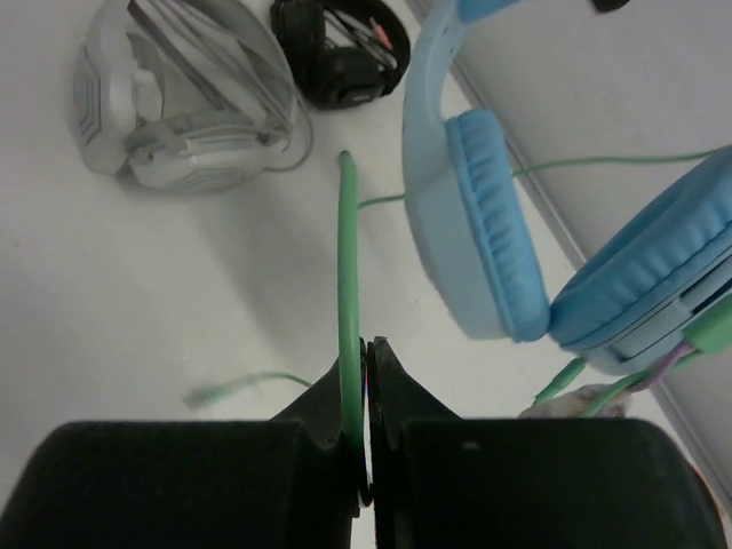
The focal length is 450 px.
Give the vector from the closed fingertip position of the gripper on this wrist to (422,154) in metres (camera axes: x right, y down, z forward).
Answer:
(0.026, -0.082, 0.067)

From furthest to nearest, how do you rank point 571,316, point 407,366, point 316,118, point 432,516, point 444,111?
point 444,111 > point 316,118 > point 407,366 > point 571,316 > point 432,516

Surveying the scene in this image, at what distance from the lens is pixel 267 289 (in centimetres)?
42.9

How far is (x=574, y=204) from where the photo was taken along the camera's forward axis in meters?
0.658

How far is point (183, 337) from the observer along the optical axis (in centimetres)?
38.5

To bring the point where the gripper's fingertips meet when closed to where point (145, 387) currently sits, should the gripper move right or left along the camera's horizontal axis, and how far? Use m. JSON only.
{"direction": "left", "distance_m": 0.181}

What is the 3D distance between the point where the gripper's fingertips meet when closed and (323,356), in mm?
293

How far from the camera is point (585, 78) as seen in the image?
576 mm

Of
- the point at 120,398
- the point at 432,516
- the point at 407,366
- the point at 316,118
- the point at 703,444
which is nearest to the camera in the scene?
the point at 432,516

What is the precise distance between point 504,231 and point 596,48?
488 millimetres

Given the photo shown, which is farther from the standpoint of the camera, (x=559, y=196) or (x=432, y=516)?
(x=559, y=196)

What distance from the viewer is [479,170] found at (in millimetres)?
203

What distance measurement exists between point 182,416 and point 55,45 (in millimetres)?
359

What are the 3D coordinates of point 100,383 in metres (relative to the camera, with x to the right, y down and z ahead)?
(-0.213, 0.083, 0.349)

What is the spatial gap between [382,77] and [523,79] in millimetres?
247

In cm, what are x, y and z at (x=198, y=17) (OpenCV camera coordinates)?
(-16.3, -24.5, 41.9)

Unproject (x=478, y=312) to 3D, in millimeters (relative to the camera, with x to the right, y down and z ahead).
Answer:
(53, 17, 222)

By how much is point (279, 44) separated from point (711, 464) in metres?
0.809

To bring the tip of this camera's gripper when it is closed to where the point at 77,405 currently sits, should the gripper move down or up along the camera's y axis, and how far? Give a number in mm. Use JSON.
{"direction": "down", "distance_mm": 74}

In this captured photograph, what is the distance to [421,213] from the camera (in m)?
0.217

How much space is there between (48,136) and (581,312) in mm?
441

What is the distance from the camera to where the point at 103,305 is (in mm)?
366

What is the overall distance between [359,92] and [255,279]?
235 millimetres

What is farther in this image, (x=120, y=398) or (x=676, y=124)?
(x=676, y=124)

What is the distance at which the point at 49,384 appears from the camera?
13.22 inches

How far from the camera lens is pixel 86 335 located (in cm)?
35.5
